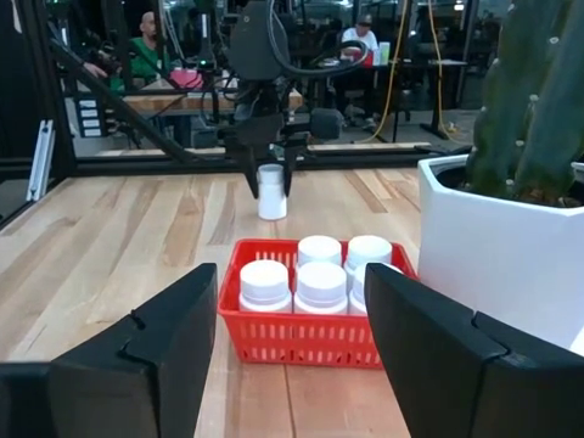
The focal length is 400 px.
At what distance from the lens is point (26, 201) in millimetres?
600

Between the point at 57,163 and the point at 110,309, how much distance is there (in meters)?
0.45

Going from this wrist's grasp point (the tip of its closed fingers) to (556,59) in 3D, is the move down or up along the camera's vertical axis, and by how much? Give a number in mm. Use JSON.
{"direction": "up", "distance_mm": 109}

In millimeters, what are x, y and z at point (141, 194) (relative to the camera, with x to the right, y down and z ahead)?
(-247, -41, 635)

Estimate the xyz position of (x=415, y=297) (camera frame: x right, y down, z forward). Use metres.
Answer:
(0.026, 0.017, 0.086)

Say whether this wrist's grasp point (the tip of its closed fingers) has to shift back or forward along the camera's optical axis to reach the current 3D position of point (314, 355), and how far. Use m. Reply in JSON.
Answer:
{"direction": "forward", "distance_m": 0.189}

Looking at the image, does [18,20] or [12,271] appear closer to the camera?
[12,271]

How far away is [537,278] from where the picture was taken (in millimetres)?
262

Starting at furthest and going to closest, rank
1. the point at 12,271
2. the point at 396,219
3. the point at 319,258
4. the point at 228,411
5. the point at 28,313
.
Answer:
the point at 396,219
the point at 12,271
the point at 28,313
the point at 319,258
the point at 228,411

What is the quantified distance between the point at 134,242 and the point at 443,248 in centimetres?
36.0

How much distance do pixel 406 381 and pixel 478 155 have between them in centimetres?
24.2

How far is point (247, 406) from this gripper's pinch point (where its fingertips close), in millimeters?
198

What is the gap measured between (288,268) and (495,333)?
0.945ft

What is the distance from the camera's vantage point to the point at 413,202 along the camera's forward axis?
619mm

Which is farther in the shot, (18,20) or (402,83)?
(402,83)

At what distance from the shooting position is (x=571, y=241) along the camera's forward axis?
24.8 centimetres

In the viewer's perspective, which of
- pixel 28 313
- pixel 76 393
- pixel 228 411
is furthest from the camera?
pixel 28 313

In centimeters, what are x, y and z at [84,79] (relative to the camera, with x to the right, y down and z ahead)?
(-35.8, -24.1, 65.7)

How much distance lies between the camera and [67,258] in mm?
444

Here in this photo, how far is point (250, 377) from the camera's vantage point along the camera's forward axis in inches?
11.57

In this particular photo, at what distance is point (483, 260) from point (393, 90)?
12.972ft

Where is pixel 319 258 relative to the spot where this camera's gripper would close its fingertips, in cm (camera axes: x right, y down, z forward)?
(1.8, 1.2, 19.6)

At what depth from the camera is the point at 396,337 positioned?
9.1 centimetres

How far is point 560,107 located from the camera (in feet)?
0.80

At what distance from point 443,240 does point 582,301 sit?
0.10 meters

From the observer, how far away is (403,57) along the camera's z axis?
395.7 cm
